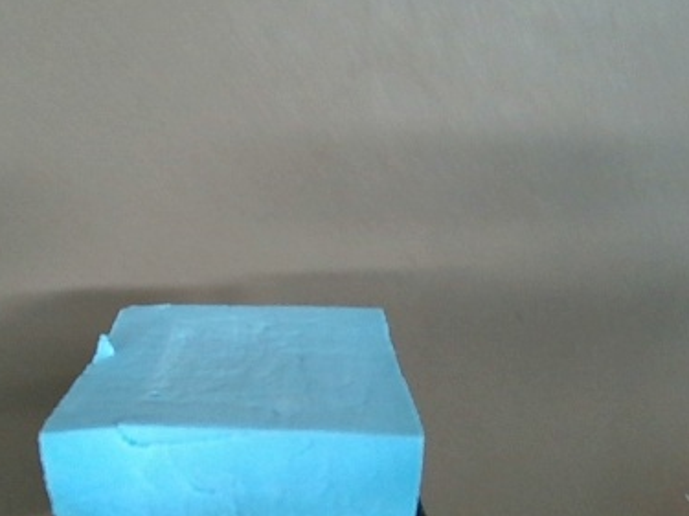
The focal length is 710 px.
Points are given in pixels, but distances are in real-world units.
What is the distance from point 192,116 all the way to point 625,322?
172mm

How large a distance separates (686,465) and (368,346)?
0.201 m

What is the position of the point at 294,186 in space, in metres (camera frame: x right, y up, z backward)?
(-0.016, 0.022, -0.220)

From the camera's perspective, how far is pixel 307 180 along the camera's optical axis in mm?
221

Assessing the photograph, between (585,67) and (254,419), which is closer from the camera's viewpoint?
(254,419)

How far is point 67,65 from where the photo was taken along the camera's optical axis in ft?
0.636

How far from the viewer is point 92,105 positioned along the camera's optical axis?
198mm

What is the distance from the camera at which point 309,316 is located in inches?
6.44

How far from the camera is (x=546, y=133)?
24.3 centimetres

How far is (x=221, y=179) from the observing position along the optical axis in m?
0.212

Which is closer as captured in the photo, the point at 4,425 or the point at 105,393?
the point at 105,393

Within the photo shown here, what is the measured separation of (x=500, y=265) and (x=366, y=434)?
144 millimetres

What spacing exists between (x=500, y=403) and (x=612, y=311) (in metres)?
0.053

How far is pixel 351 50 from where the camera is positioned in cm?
21.7

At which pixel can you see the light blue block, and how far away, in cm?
[232,437], 11.1 cm

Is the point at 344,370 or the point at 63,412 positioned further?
the point at 344,370

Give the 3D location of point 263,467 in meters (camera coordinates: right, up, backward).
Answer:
(-0.013, -0.033, -0.113)

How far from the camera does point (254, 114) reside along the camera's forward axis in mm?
212
